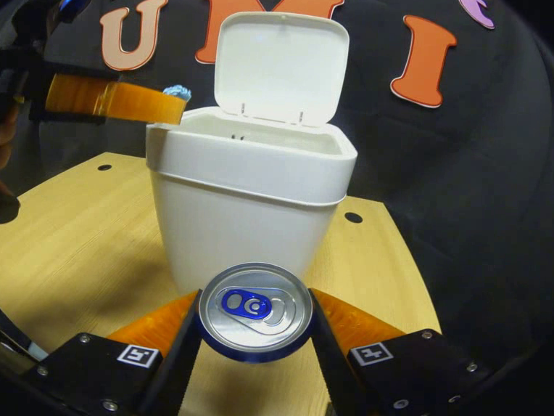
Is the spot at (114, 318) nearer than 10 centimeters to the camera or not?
No.
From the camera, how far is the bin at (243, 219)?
21.7 centimeters.
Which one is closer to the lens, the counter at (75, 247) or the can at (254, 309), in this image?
The can.
